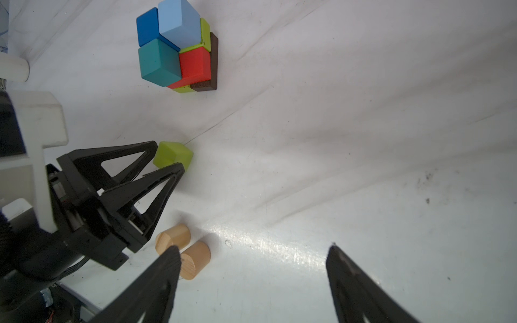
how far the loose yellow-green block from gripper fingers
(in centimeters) 15.9
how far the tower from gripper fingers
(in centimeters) 21.2
